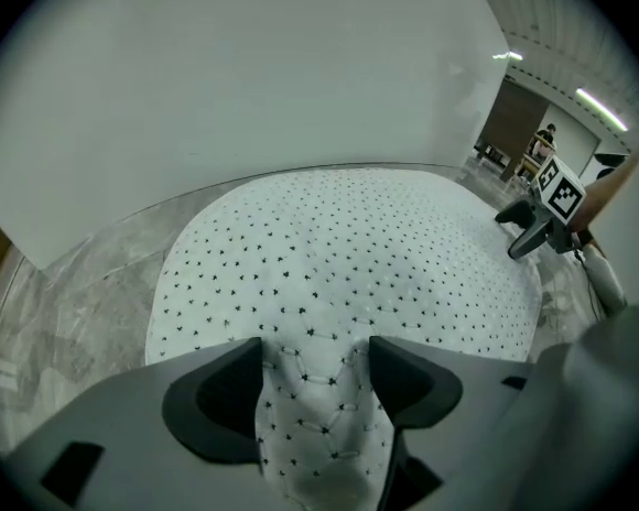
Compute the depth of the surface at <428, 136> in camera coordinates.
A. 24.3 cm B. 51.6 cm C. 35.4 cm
C. 35.4 cm

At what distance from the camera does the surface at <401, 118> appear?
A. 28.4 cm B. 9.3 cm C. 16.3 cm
A. 28.4 cm

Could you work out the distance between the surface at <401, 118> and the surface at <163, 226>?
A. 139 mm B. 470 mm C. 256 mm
B. 470 mm

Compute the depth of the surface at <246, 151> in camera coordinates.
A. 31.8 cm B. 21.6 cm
B. 21.6 cm

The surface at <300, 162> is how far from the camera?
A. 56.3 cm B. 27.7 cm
B. 27.7 cm

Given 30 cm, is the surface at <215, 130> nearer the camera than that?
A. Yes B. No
A. Yes

